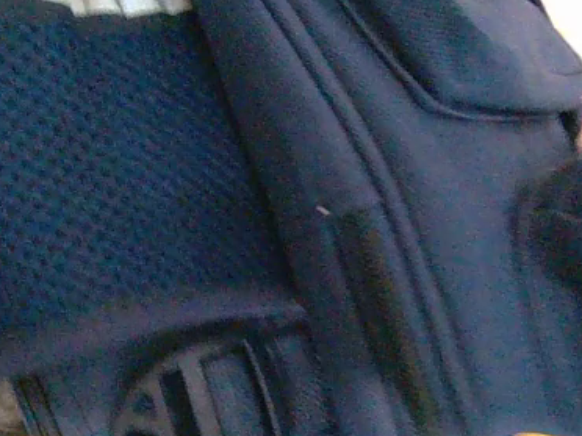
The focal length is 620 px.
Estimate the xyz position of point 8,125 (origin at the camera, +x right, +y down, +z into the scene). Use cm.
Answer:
(-5.1, -1.6, 10.9)

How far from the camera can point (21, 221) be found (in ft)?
0.35

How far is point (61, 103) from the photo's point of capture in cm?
11.4

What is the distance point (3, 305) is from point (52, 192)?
2.2 centimetres

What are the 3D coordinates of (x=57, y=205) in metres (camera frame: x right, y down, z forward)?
(-0.042, -0.002, 0.109)

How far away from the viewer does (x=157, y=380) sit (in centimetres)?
12.1

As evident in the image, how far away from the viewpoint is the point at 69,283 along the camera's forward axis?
10.8 cm

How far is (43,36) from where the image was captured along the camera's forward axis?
11.5 centimetres

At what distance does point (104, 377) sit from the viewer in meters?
0.12

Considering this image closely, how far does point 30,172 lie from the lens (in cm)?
10.9

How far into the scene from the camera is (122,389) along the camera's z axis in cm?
12.0

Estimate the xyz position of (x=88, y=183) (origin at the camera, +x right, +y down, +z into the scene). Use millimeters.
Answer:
(-38, -6, 113)

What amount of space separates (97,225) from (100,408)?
3.7cm

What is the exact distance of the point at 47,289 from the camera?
4.18 inches
